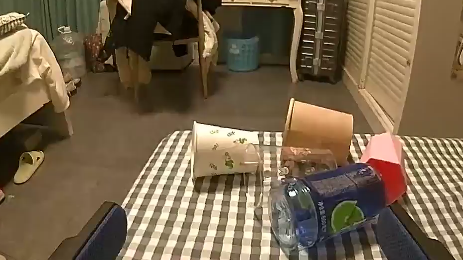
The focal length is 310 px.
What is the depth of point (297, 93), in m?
2.120
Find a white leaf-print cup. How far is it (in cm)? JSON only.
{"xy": [221, 156], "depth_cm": 36.3}
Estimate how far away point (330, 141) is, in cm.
37.7
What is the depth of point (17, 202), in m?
0.947
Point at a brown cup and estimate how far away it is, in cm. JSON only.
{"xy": [319, 129], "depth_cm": 38.0}
